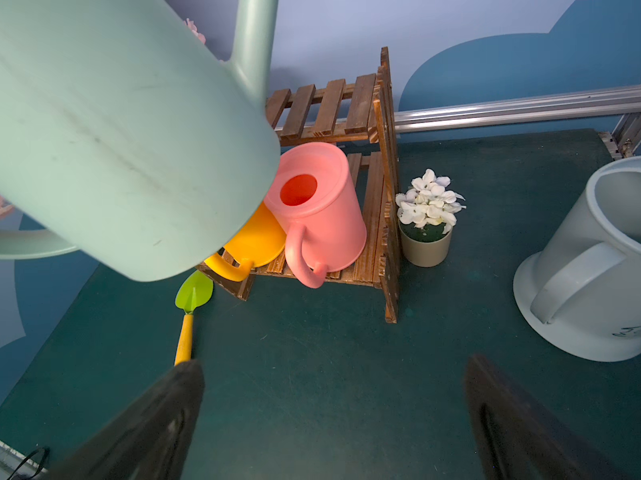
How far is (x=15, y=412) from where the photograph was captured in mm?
548

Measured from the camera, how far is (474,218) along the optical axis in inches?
19.51

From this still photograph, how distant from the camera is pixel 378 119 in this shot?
0.916ft

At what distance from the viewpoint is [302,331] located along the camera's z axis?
475 mm

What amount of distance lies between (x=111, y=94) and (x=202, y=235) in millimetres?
52

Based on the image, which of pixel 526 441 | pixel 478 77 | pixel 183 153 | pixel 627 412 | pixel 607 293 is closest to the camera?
pixel 526 441

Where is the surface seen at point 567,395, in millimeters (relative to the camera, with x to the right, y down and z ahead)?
(304, 178, 339)

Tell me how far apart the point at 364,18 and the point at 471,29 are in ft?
0.588

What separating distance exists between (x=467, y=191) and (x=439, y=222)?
230mm

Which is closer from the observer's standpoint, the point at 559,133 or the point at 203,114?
the point at 203,114

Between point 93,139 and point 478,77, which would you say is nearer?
point 93,139

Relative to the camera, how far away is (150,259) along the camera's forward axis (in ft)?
0.360

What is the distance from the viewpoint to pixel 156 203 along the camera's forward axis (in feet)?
0.314

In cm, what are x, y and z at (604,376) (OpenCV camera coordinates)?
(34.9, 15.7, 33.8)

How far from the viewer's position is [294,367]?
447 mm

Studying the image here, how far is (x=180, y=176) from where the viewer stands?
3.73 inches

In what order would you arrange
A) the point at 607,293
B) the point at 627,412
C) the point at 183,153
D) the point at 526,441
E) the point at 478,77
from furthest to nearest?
the point at 478,77 > the point at 627,412 > the point at 607,293 > the point at 183,153 > the point at 526,441

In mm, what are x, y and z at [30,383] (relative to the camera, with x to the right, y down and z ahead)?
(-614, 283, 576)

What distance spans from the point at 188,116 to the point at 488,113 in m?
0.598

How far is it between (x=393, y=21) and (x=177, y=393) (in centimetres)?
56.7

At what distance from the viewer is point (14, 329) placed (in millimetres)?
579

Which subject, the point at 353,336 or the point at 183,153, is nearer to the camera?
the point at 183,153

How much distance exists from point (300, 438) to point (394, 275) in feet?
0.841
